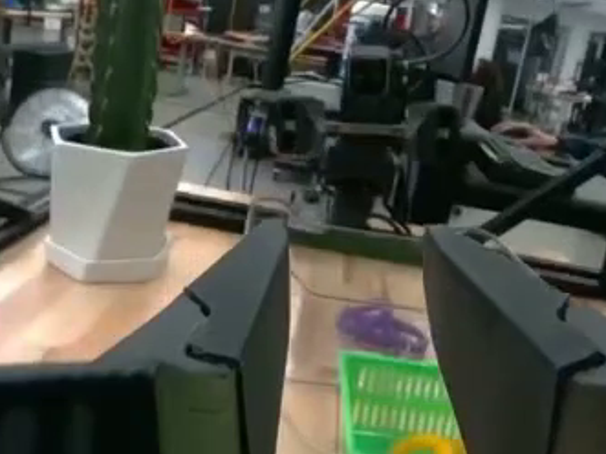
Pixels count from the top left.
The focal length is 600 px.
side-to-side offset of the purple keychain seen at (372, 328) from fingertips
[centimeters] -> right by 4.1
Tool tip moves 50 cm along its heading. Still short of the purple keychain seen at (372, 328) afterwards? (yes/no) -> no
